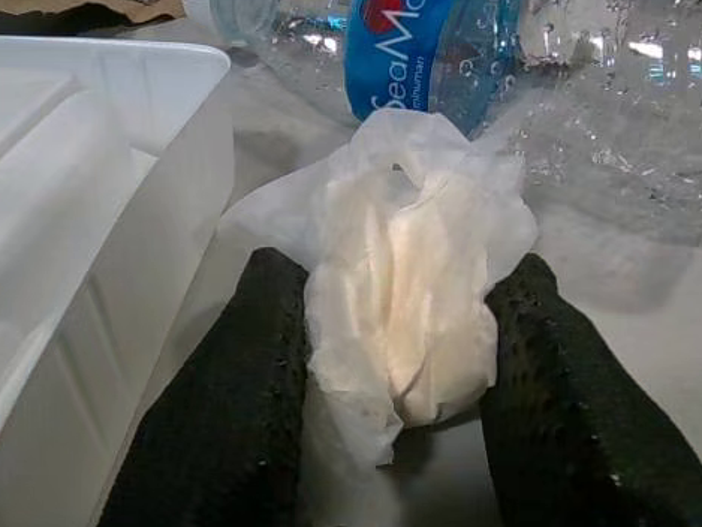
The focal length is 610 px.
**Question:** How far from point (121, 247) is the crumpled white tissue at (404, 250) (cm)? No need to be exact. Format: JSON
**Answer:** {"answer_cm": 4}

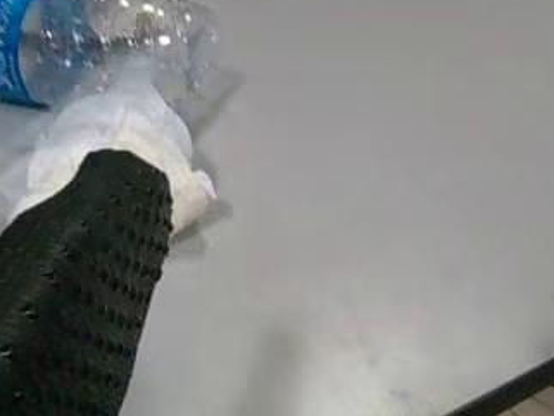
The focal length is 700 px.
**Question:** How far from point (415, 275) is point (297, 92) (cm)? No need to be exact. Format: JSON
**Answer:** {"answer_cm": 12}

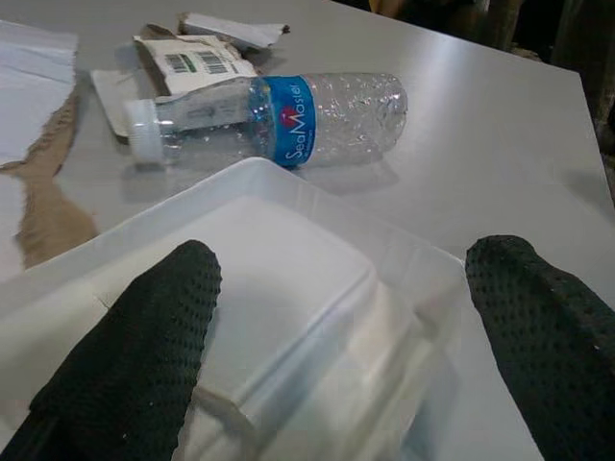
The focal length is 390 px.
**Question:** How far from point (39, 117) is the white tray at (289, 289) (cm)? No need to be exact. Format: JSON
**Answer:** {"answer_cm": 17}

